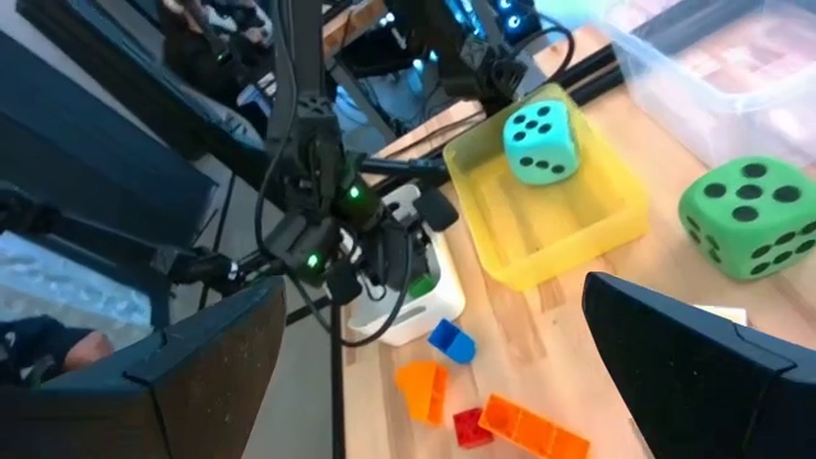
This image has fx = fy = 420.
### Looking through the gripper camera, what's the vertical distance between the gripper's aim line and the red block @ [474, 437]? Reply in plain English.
290 mm down.

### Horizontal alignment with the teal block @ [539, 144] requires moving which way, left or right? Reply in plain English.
Hmm, right.

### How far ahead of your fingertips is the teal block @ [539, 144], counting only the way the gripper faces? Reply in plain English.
416 mm in the pointing direction.

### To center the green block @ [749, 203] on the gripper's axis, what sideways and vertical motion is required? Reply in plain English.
It's 273 mm to the right and 46 mm down.

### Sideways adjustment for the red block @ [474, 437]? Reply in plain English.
Estimate: 58 mm to the right.

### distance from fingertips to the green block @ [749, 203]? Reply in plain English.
Distance is 361 mm.

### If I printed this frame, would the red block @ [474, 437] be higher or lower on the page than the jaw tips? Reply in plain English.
The red block @ [474, 437] is lower in the frame.

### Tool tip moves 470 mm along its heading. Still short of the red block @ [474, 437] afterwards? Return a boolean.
false

